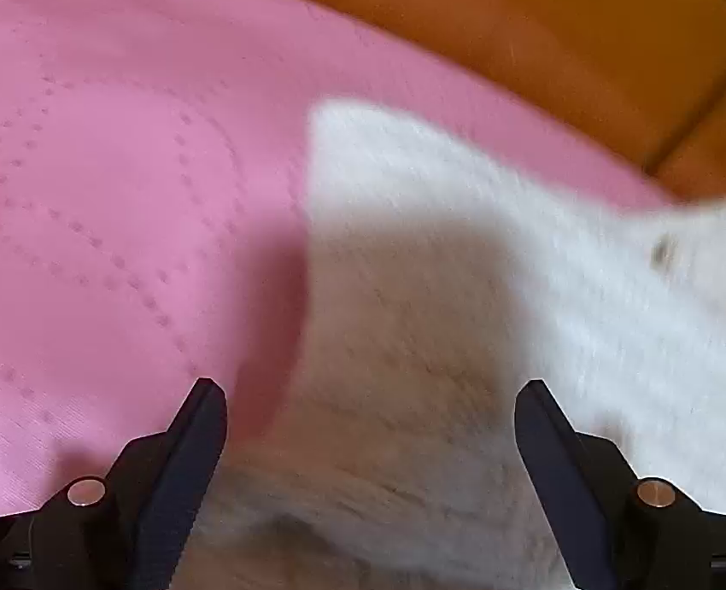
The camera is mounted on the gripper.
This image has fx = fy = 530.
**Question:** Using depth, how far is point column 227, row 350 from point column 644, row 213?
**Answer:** Looks like 28.9 cm.

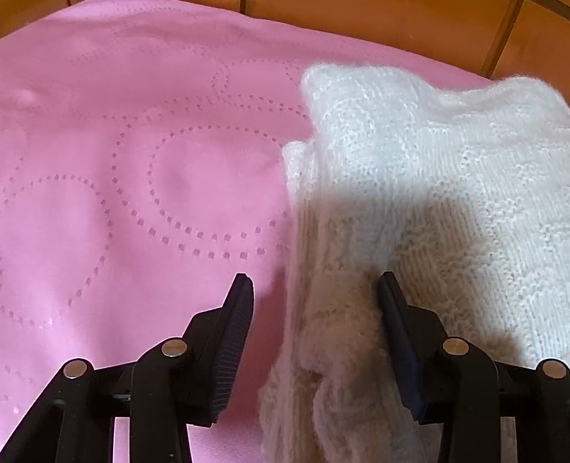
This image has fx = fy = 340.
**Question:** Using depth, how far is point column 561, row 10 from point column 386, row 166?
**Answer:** Looks like 44.9 cm.

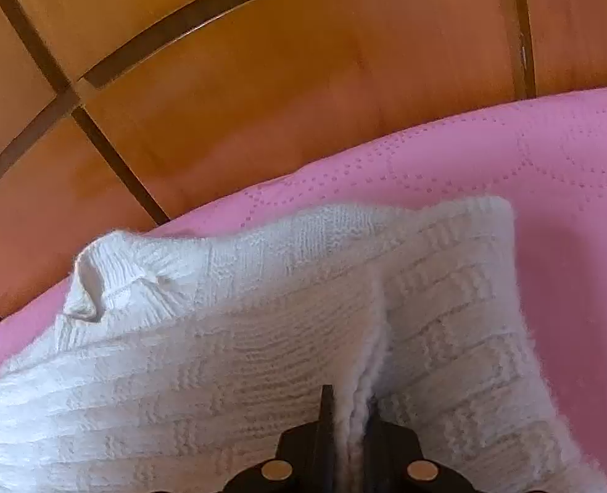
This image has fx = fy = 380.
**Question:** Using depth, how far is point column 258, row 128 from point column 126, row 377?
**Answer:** Looks like 22.6 cm.

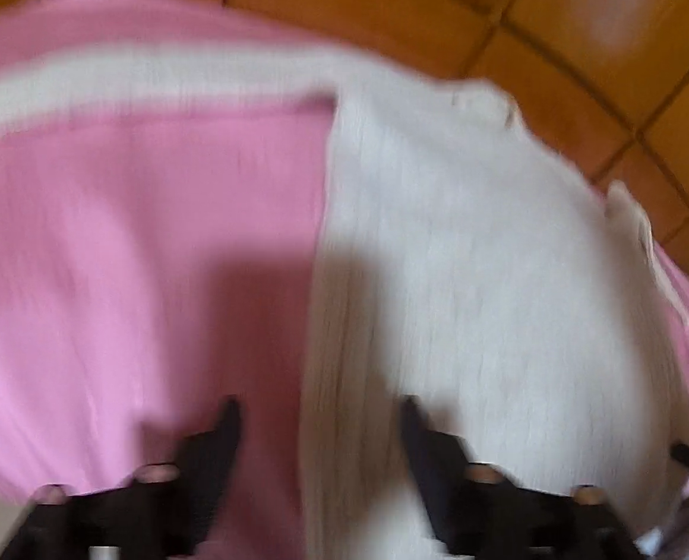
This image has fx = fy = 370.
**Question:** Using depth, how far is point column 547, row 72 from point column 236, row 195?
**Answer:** Looks like 58.3 cm.

